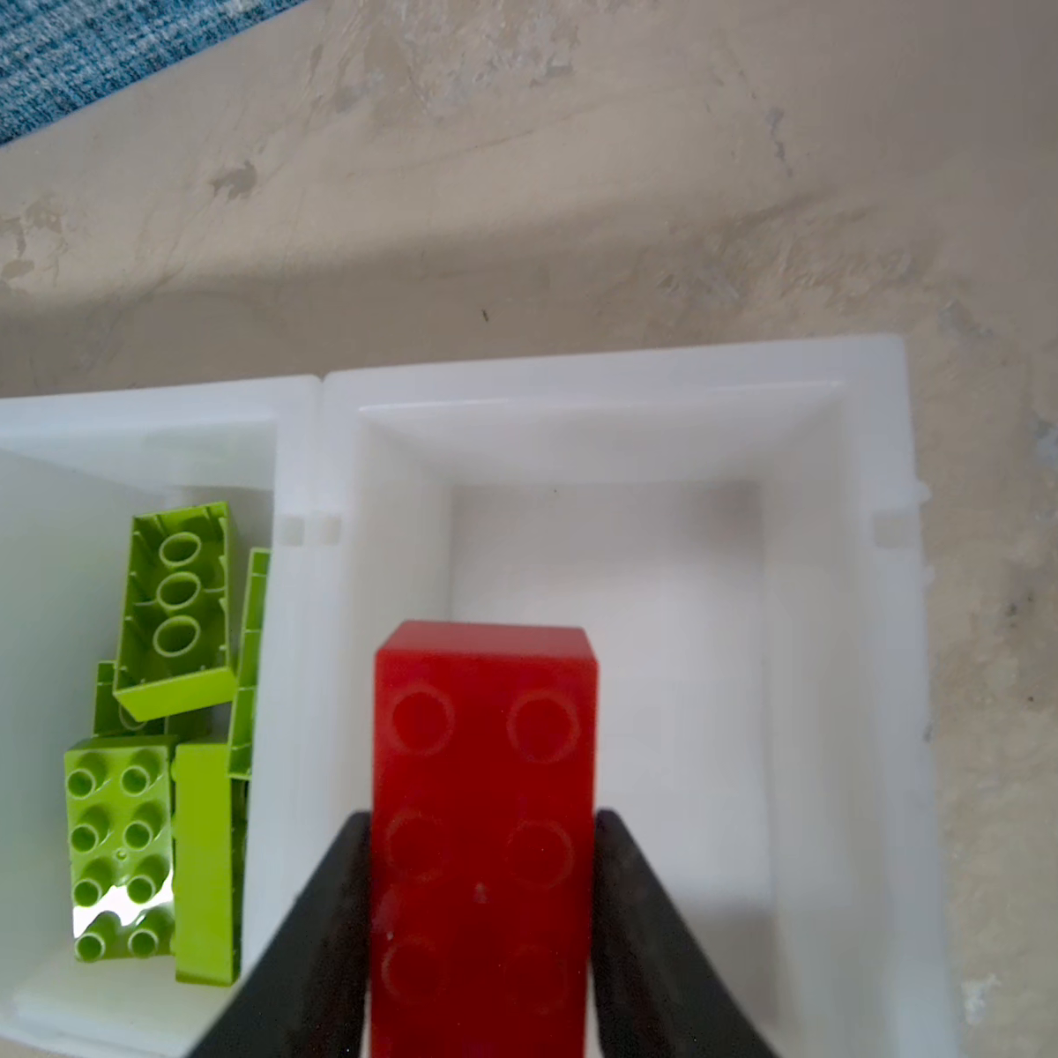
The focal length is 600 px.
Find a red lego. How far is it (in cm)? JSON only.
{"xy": [483, 692], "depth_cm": 8.0}
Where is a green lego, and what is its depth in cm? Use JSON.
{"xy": [177, 651], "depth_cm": 18.7}
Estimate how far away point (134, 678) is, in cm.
17.6
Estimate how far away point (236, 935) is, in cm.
17.4
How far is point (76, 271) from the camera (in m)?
0.271
